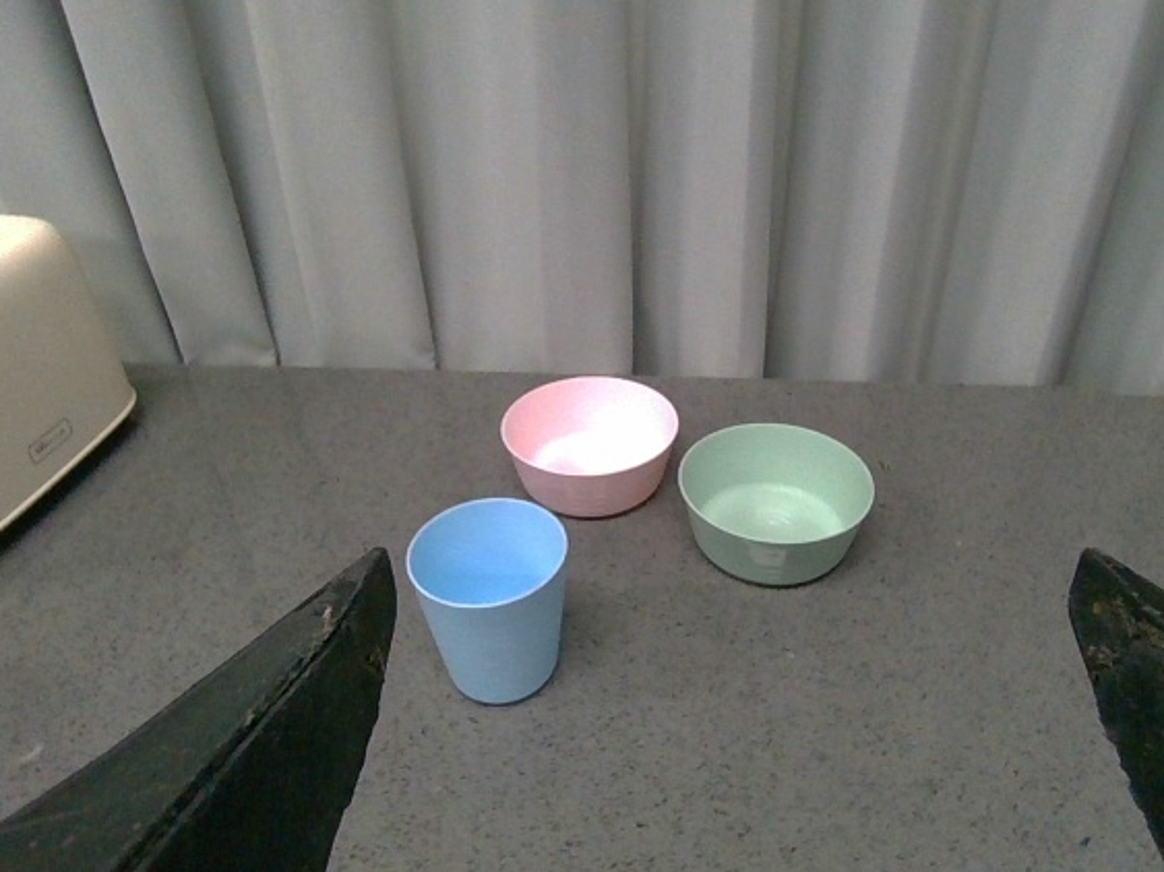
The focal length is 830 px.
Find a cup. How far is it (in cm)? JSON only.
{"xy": [488, 556], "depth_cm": 44.3}
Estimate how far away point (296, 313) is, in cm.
70.8
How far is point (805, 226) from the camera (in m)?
0.673
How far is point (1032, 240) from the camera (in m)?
0.651
